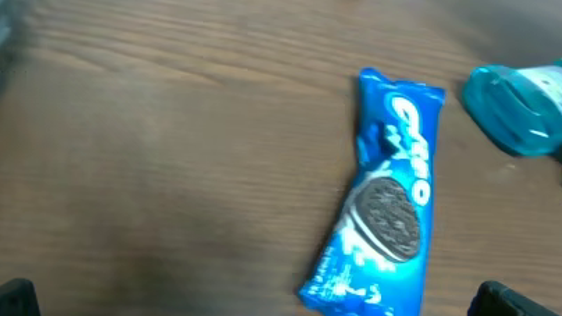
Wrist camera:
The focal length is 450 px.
A bar sliding in from the left side of the image would reach which one last, the bottle located at column 540, row 107 or the blue Oreo pack located at column 363, row 290?
The bottle.

Which edge of the image, left or right, should be trimmed inward to remove the blue Oreo pack located at column 363, row 290 while keeping the bottle located at column 540, row 107?
Left.

If the image is revealed gradually from the bottom up, which of the blue Oreo pack located at column 363, row 290 or the bottle located at column 540, row 107 appears first?
The blue Oreo pack.

To drag a selection box from the center of the bottle located at column 540, row 107 to the center of the blue Oreo pack located at column 363, row 290 in top-origin pixel coordinates, would the y displacement be negative or positive?
Positive.

